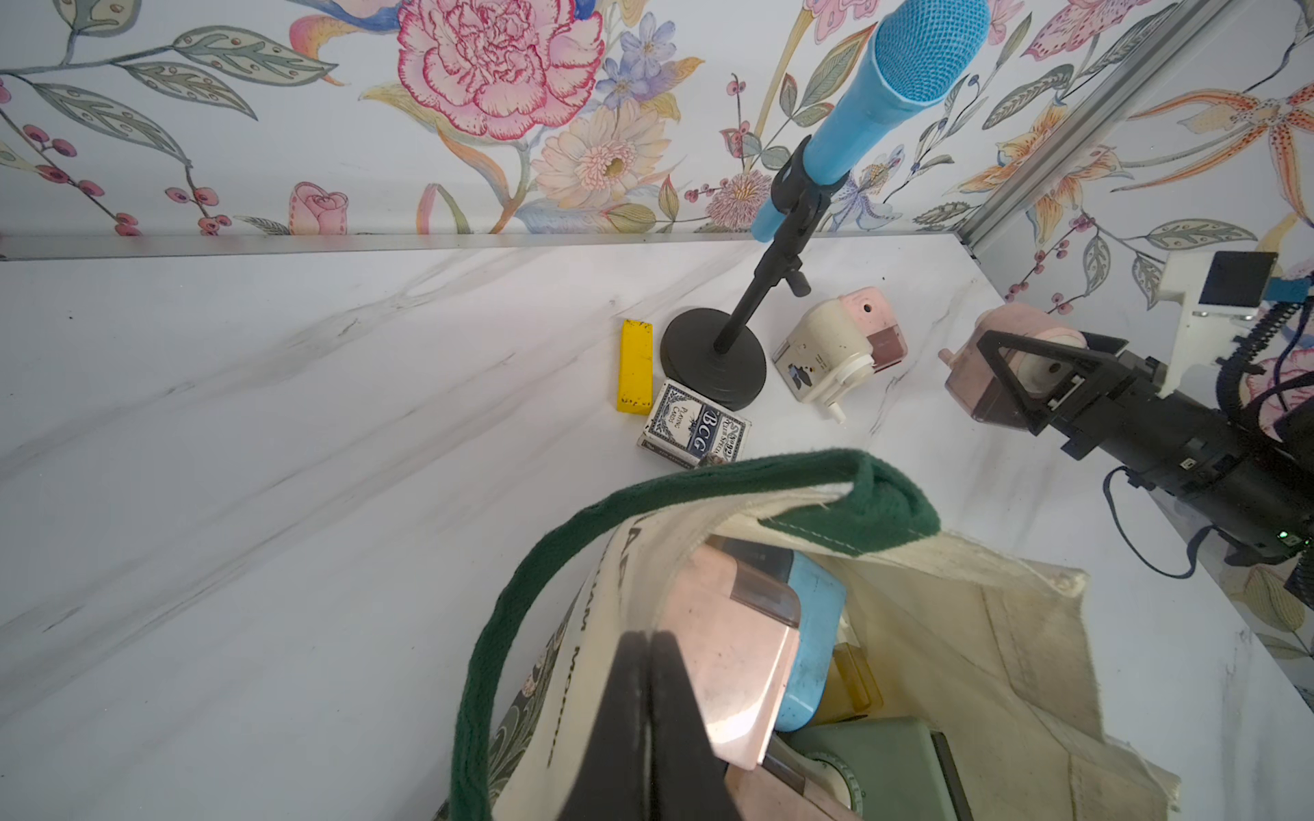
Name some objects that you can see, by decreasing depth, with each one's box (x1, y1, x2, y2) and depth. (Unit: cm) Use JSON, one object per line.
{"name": "black microphone stand", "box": [660, 135, 847, 410], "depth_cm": 45.2}
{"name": "yellow pack", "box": [617, 320, 653, 415], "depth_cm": 41.1}
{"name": "playing card box", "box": [639, 380, 751, 469], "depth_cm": 40.0}
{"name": "blue microphone", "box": [751, 0, 990, 242], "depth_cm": 22.2}

